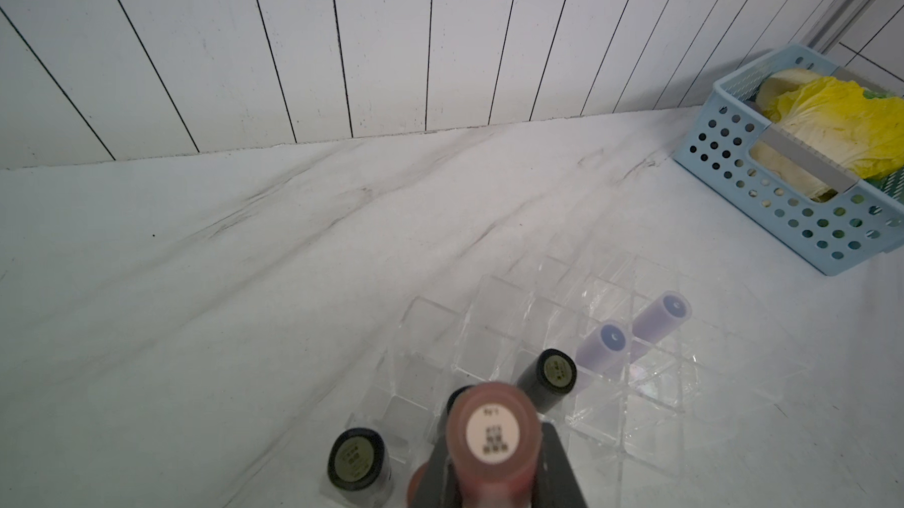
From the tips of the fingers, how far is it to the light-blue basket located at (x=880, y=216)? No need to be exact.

The light-blue basket located at (x=880, y=216) is 39 cm away.

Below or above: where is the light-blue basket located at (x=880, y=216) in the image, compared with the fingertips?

In the image, the light-blue basket located at (x=880, y=216) is above the fingertips.

